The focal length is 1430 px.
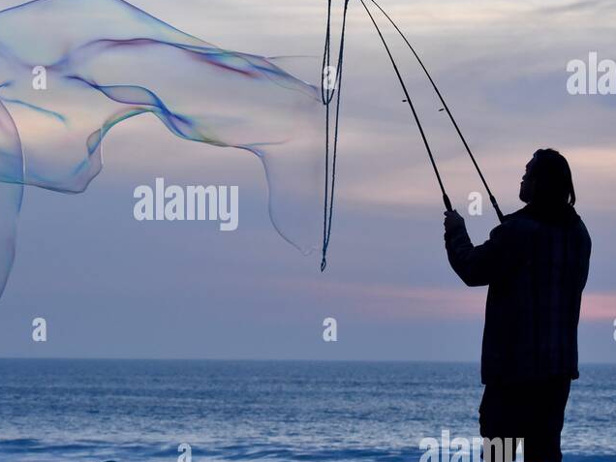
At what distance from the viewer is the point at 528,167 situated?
25.3ft

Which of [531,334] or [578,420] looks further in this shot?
[578,420]

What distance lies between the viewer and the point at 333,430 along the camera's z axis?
6124cm

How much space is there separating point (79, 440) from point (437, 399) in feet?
93.3

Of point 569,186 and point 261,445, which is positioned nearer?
point 569,186

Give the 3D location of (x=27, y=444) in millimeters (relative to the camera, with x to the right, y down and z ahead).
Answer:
(-10642, 8109, 53594)

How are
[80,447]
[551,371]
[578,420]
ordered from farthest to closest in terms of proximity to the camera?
[578,420] > [80,447] > [551,371]

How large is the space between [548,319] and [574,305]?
0.65 ft

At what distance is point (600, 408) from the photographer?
70604mm

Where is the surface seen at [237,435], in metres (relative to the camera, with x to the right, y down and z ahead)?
(-2.94, 8.57, 59.80)

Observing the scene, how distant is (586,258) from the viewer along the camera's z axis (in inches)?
301

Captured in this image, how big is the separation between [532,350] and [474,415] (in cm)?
6446

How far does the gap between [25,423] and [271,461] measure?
62.1ft

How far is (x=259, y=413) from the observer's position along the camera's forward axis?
71.1 m

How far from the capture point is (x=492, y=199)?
305 inches

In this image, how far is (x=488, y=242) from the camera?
7382mm

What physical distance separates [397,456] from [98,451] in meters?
11.0

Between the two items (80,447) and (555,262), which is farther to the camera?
(80,447)

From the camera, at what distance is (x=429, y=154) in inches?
317

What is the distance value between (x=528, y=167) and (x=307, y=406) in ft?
223

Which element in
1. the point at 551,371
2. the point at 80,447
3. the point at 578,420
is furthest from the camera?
the point at 578,420

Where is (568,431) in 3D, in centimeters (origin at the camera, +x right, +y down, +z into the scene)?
(1030, 798, 5780)

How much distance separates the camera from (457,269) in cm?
737
